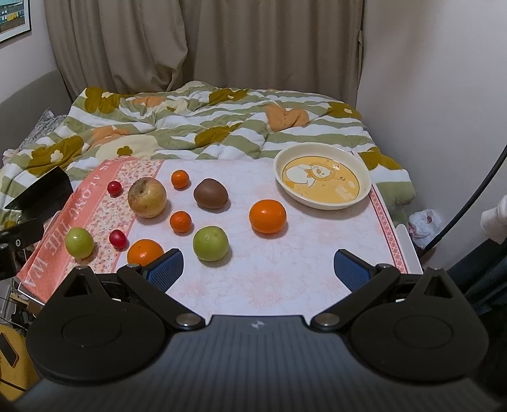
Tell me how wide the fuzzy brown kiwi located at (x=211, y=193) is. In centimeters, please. Maybe 6.2 centimeters.
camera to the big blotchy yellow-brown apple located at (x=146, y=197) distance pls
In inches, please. The big blotchy yellow-brown apple located at (x=146, y=197) sits about 14.3 inches away.
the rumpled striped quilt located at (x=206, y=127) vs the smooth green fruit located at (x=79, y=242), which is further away I think the rumpled striped quilt.
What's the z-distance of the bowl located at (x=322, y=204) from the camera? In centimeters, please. It's 38.3 centimeters away.
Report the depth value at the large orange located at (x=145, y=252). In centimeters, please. 29.6 centimeters or so.
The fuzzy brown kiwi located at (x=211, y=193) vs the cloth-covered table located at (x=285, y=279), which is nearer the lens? The cloth-covered table sits closer.
